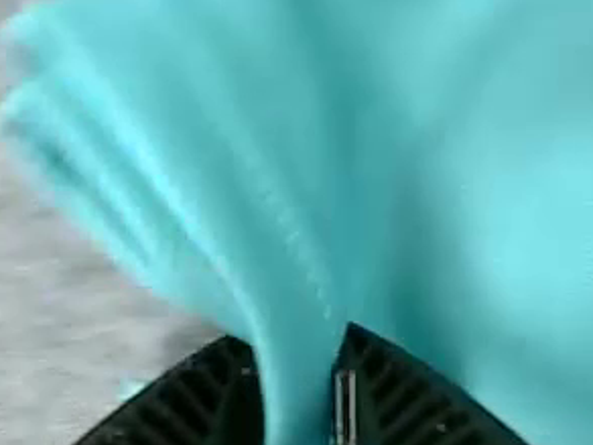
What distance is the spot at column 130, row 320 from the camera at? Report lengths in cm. About 17.6 cm
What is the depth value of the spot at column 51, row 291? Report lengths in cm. About 17.3 cm
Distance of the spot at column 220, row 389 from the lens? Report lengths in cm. About 11.2 cm
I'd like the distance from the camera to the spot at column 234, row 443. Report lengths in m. About 0.109 m
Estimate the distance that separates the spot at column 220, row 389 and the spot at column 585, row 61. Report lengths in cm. About 7.5 cm
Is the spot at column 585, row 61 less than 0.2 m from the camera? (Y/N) Y
